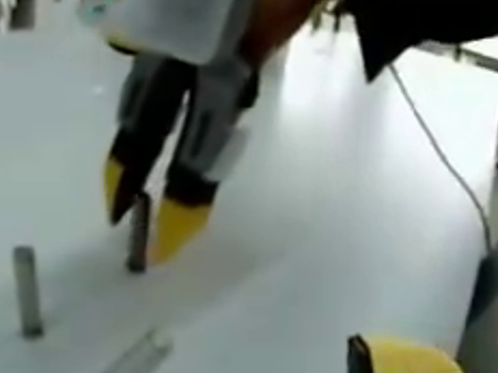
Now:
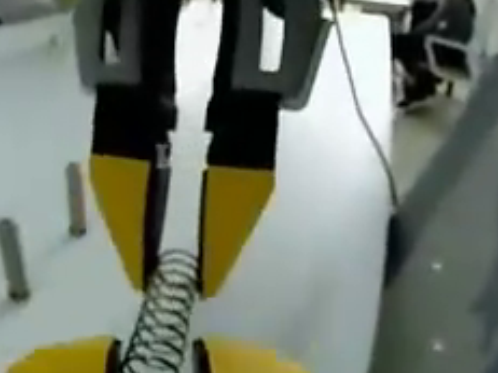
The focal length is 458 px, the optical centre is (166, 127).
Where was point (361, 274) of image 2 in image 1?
[441, 308]
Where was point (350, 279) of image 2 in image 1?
[431, 309]
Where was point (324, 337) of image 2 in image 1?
hidden
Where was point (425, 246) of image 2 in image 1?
out of view
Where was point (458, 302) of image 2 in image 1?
out of view
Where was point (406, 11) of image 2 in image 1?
out of view
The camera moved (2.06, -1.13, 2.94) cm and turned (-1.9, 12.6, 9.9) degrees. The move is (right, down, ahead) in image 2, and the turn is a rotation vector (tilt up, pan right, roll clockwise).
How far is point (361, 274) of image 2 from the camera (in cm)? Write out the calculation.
Same point in image 1: (441, 308)
Lens distortion: too large to triangulate
Depth by eye ≈ 29.5 cm
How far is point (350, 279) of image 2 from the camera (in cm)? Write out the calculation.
Same point in image 1: (431, 309)
Lens distortion: too large to triangulate
Depth by eye ≈ 29.1 cm
